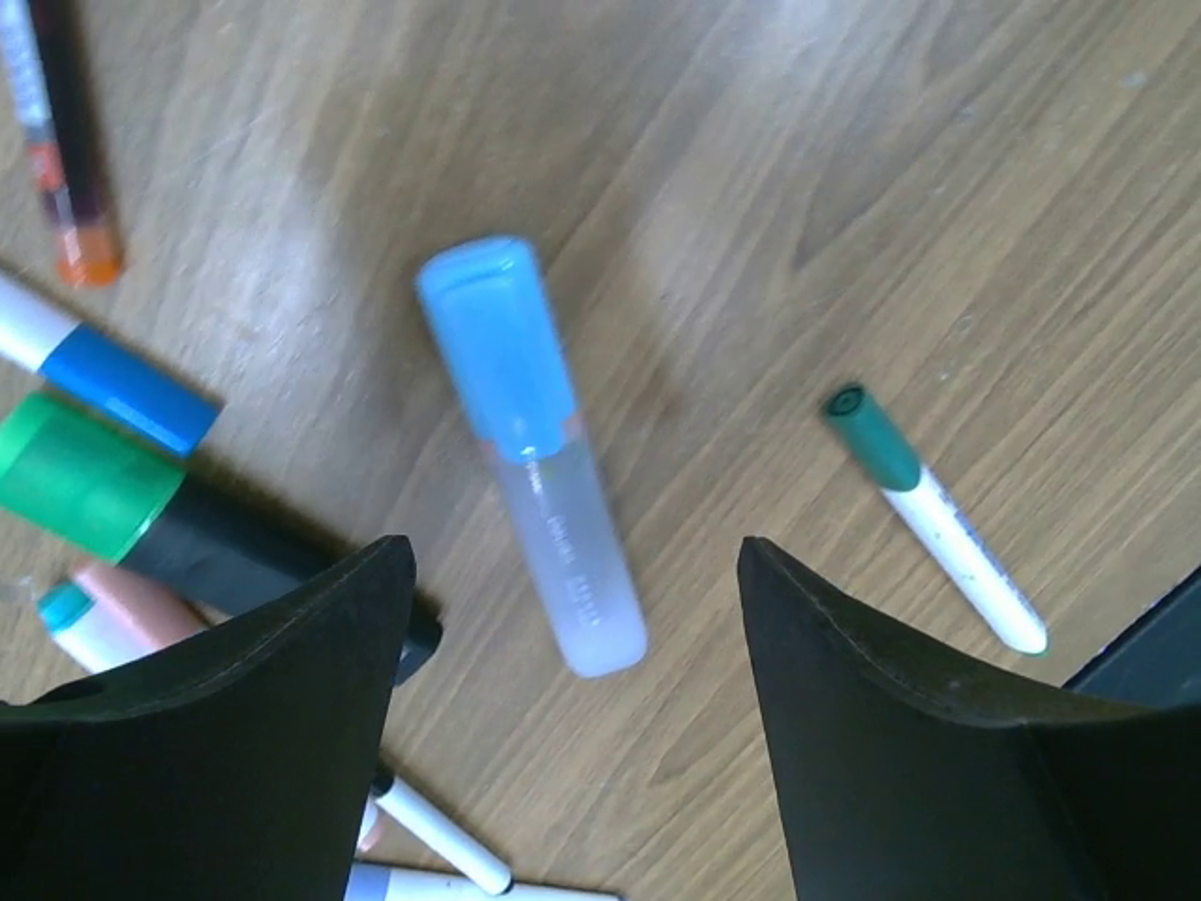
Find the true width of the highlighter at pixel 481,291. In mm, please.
22 mm
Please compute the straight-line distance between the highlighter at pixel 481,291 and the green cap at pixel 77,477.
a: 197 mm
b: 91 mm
b
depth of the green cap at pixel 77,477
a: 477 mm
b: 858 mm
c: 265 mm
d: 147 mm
d
